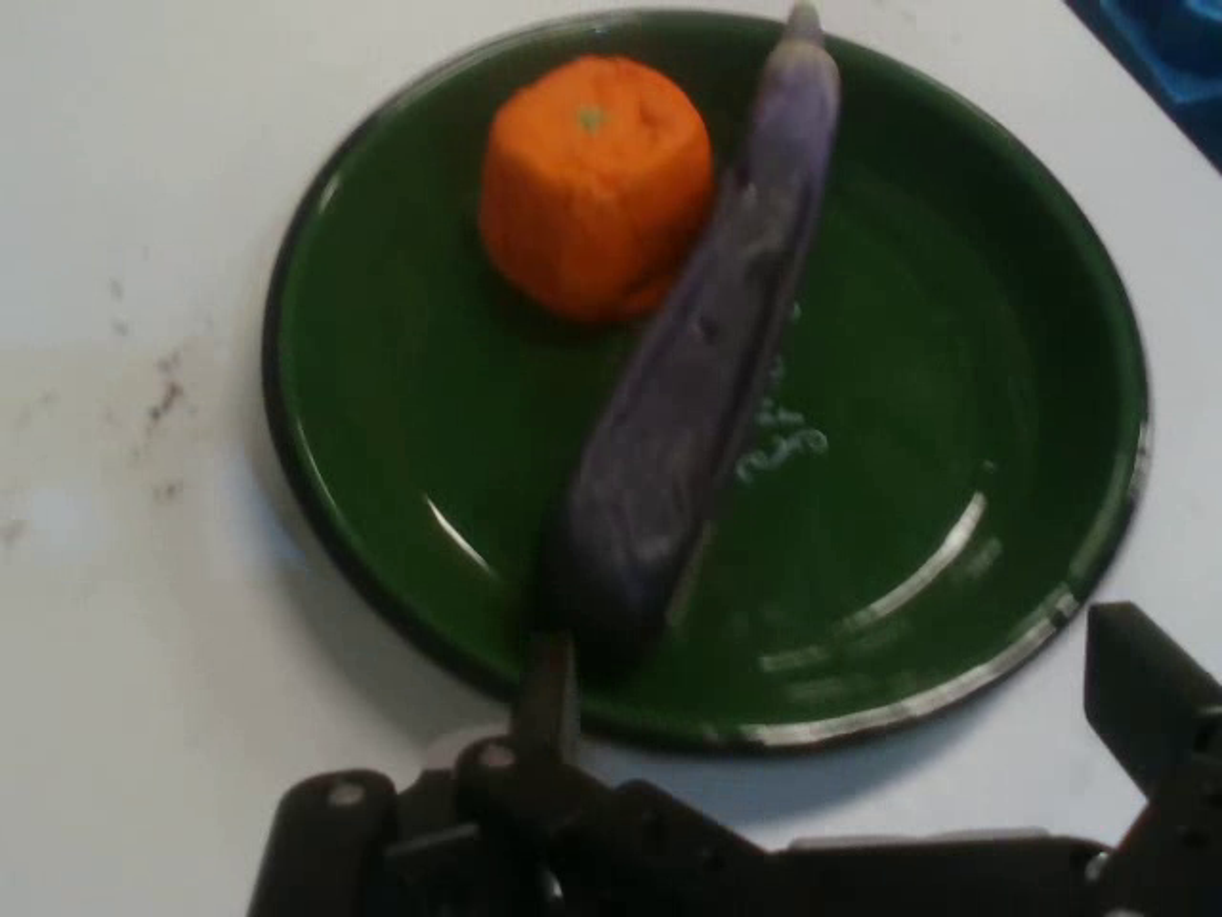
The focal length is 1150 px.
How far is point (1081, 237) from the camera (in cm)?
32.5
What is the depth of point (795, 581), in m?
0.290
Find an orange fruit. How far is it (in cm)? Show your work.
Pixel: (594, 182)
Opposite edges: (529, 296), (654, 69)
Span in the image = √((654 - 529)² + (296 - 69)²) = 259 px
True span ≈ 6.7 cm
Depth = focal length · true span / span in the image = 1150 · 6.7 / 259 = 29.7 cm
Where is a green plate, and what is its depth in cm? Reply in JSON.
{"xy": [955, 383], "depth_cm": 32.4}
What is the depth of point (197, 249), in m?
0.325
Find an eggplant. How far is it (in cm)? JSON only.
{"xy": [697, 383], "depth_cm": 26.9}
